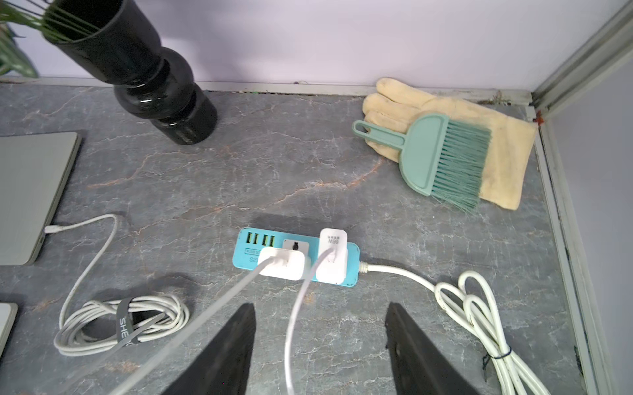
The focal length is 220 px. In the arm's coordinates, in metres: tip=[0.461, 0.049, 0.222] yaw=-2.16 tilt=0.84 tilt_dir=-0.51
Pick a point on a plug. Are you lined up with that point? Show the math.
Plug: pixel (332, 269)
Spot straight below the gripper: (330, 299)
Error right in the picture ≈ 0.005 m
Error up in the picture ≈ 0.029 m
Picture right, in the arm's axes = (cos(yaw), sin(yaw)) = (cos(-2.16), sin(-2.16)) = (-0.556, -0.831)
Picture up, in the arm's axes = (-sin(yaw), cos(yaw)) = (0.831, -0.556)
Move = error right × picture right + error up × picture up = 0.005 × (-0.556, -0.831) + 0.029 × (0.831, -0.556) = (0.021, -0.020) m
New position = tip + move = (0.461, 0.049) + (0.021, -0.020) = (0.482, 0.029) m
Length of the move = √(0.021² + (-0.020)²) = 0.029 m
Lined up (within 0.02 m)? 0.029 ≥ 0.02, so no
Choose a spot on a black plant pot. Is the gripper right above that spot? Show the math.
Black plant pot: pixel (122, 54)
Spot straight below the gripper: (330, 299)
Error right in the picture ≈ -0.213 m
Error up in the picture ≈ 0.225 m
Picture right, in the arm's axes = (cos(yaw), sin(yaw)) = (cos(-2.16), sin(-2.16)) = (-0.556, -0.831)
Picture up, in the arm's axes = (-sin(yaw), cos(yaw)) = (0.831, -0.556)
Move = error right × picture right + error up × picture up = -0.213 × (-0.556, -0.831) + 0.225 × (0.831, -0.556) = (0.305, 0.052) m
New position = tip + move = (0.461, 0.049) + (0.305, 0.052) = (0.766, 0.101) m
Length of the move = √(0.305² + 0.052²) = 0.309 m
Lined up (within 0.02 m)? 0.309 ≥ 0.02, so no
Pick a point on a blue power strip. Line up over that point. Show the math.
Blue power strip: pixel (254, 239)
Spot straight below the gripper: (330, 299)
Error right in the picture ≈ -0.097 m
Error up in the picture ≈ 0.066 m
Picture right, in the arm's axes = (cos(yaw), sin(yaw)) = (cos(-2.16), sin(-2.16)) = (-0.556, -0.831)
Picture up, in the arm's axes = (-sin(yaw), cos(yaw)) = (0.831, -0.556)
Move = error right × picture right + error up × picture up = -0.097 × (-0.556, -0.831) + 0.066 × (0.831, -0.556) = (0.109, 0.044) m
New position = tip + move = (0.461, 0.049) + (0.109, 0.044) = (0.570, 0.093) m
Length of the move = √(0.109² + 0.044²) = 0.118 m
Lined up already (within 0.02 m)? 0.118 ≥ 0.02, so no
